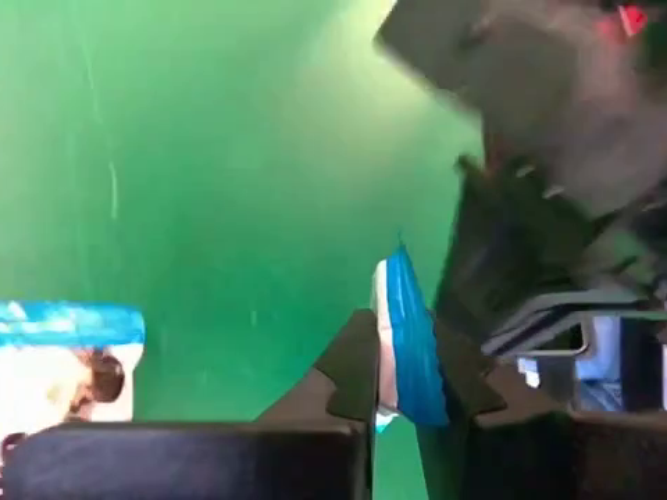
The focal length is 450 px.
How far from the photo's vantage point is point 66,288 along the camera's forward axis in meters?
0.11

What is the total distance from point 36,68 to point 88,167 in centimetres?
2.6

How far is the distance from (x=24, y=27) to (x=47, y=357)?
7.9 cm

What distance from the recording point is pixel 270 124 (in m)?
0.17

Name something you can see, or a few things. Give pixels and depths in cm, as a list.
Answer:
- slim white-and-blue wrapped bar (405, 340): 8.7 cm

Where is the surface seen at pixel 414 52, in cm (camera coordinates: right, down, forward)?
(1.6, -3.8, 8.6)

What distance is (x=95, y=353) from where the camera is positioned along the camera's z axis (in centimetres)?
10.6

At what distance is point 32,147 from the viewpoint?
0.353 feet

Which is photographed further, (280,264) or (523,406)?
(280,264)

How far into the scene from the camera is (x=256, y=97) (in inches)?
6.47

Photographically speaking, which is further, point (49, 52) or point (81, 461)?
point (49, 52)

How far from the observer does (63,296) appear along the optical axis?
106mm

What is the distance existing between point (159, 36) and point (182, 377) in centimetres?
10.1

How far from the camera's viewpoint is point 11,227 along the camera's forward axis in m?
0.10

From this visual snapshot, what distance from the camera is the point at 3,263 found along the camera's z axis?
3.90 inches

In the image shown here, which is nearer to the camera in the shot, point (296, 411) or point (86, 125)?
point (296, 411)

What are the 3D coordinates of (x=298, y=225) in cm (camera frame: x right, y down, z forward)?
(-1.3, -0.9, 16.8)

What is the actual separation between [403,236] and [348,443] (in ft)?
0.63
